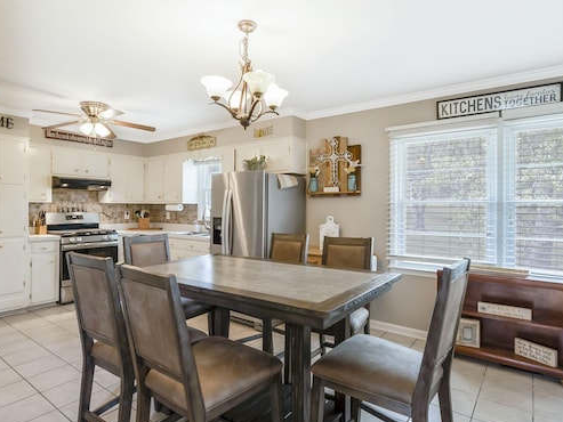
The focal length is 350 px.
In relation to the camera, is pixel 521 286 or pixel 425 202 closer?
pixel 521 286

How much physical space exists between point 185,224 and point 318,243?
261 centimetres

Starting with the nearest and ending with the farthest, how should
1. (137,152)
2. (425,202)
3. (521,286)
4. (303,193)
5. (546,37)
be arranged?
(546,37)
(521,286)
(425,202)
(303,193)
(137,152)

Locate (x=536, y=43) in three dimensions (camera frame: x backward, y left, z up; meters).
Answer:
(-2.50, -1.83, 1.20)

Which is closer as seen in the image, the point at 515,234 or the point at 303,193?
the point at 515,234

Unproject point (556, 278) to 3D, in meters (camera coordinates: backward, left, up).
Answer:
(-2.92, -2.28, -0.56)

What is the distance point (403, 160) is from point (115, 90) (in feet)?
9.99

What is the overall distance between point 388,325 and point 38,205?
16.1ft

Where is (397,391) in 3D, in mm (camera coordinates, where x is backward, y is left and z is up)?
(-1520, -502, -782)

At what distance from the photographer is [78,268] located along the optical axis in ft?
5.94

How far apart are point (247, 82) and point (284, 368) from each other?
1.95 m

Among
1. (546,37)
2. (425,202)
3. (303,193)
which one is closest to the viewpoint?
(546,37)

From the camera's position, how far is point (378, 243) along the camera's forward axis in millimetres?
3846

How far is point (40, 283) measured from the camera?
4339 mm

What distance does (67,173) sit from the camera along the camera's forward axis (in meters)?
4.93

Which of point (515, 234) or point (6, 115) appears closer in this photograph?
point (515, 234)

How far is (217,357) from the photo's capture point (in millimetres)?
1692

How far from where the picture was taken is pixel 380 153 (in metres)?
3.81

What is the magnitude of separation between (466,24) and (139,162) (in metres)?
5.16

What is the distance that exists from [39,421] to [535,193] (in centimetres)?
406

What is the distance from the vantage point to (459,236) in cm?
339

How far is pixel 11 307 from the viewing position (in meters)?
4.10

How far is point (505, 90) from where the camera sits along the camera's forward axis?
312 cm
